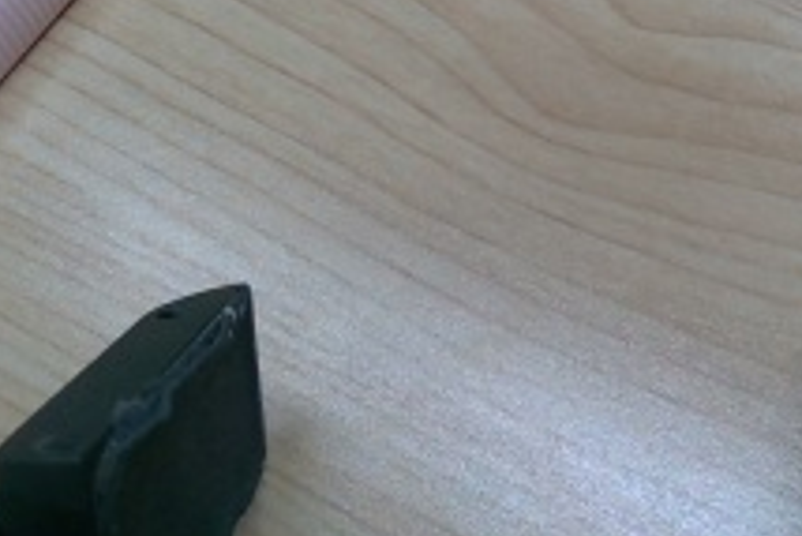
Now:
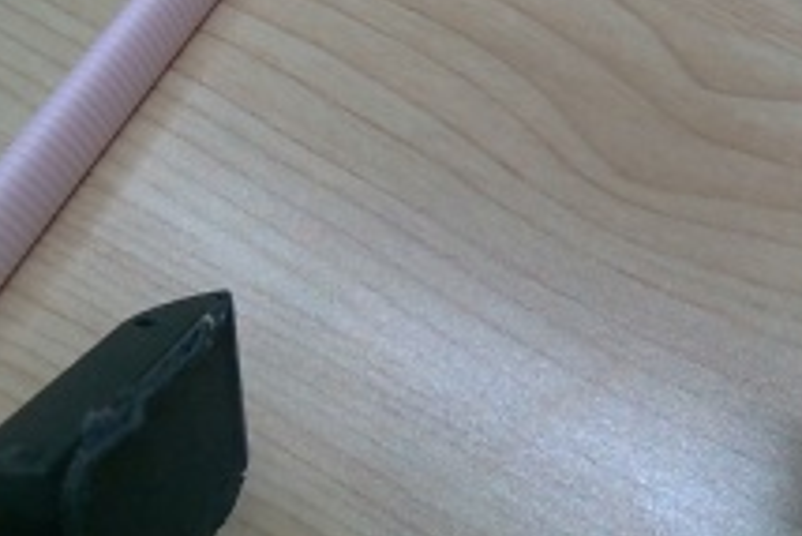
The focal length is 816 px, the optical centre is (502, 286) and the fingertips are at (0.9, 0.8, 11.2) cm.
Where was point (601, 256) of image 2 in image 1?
[522, 198]
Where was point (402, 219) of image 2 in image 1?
[308, 165]
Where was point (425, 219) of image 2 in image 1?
[333, 164]
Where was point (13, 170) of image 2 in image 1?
out of view
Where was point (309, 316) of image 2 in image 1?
[201, 268]
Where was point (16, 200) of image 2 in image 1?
out of view
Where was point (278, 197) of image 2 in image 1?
[175, 146]
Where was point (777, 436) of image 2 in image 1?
[714, 382]
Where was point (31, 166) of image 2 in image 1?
out of view
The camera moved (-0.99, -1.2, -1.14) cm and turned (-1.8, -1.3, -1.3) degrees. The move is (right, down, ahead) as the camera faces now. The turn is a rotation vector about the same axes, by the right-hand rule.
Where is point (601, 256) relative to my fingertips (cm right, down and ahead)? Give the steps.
Match in image 1: (522, 198)
Lens distortion: small
Corrected for the turn = (522, 198) rotated by (1.8, 1.3, 1.3) degrees = (543, 173)
Shift in y = 173 - 256 = -83 px
Pixels from centre = 173 - 286 = -113 px
Depth = (focal length * move down - pixels from centre * move ahead) / shift = (816 * (-1.2) - (-113) * (-1.14)) / (-83) = (-979.2 - 128.82) / (-83) = -1108.02 / (-83) = 13.3 cm
Right of the camera = (x - centre x) * depth / focal length = (601 - 502) * 13.3 / 816 = 1.6 cm
Down from the camera = (y - centre y) * depth / focal length = (256 - 286) * 13.3 / 816 = -0.5 cm
From the fingertips = (right, down, depth) - fingertips = (1.6, -0.5, 13.3) - (0.9, 0.8, 11.2) = (0.7, -1.3, 2.1) cm
Is that point where the fingertips would close? no
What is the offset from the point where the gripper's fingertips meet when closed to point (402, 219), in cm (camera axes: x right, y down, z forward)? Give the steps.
Match in image 1: (308, 165)
Lens distortion: small
Corrected for the turn = (308, 165) rotated by (1.8, 1.3, 1.3) degrees = (330, 135)
Shift in y = 135 - 219 = -84 px
Pixels from centre = 135 - 286 = -151 px
Depth = (focal length * move down - pixels from centre * move ahead) / shift = (816 * (-1.2) - (-151) * (-1.14)) / (-84) = (-979.2 - 172.14) / (-84) = -1151.34 / (-84) = 13.7 cm
Right of the camera = (x - centre x) * depth / focal length = (402 - 502) * 13.7 / 816 = -1.7 cm
Down from the camera = (y - centre y) * depth / focal length = (219 - 286) * 13.7 / 816 = -1.1 cm
From the fingertips = (right, down, depth) - fingertips = (-1.7, -1.1, 13.7) - (0.9, 0.8, 11.2) = (-2.6, -1.9, 2.5) cm
Is that point where the fingertips would close? no
